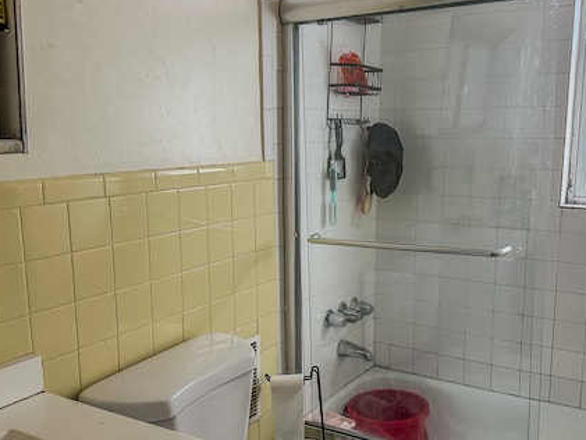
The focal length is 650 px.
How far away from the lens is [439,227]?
7.71 feet

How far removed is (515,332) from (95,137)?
5.20 ft

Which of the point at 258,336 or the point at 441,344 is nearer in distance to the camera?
the point at 258,336

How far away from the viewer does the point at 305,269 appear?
231 centimetres

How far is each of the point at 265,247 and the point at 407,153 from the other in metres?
0.68

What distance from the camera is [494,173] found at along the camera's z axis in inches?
88.2

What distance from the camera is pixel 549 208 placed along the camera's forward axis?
256 centimetres

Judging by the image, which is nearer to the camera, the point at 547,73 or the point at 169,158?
the point at 169,158

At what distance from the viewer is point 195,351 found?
166 centimetres

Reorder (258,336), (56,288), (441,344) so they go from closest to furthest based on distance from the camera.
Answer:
1. (56,288)
2. (258,336)
3. (441,344)

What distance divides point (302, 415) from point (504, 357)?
32.2 inches

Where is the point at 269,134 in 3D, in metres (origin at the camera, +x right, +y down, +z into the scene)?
(-0.07, -0.27, 2.10)

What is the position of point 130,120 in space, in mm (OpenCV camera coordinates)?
(-387, -235, 1589)

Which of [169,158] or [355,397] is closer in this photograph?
[169,158]

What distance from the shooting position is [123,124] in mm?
1572

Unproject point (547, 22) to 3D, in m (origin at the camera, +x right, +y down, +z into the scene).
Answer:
(0.81, -0.62, 2.08)

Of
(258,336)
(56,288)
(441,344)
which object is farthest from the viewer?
(441,344)

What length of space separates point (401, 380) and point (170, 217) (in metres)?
1.32

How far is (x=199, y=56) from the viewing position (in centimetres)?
179

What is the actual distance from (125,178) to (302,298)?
922mm

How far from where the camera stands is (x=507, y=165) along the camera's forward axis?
2.21 meters

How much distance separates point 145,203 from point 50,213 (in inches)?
10.9

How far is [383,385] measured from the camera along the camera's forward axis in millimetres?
2569
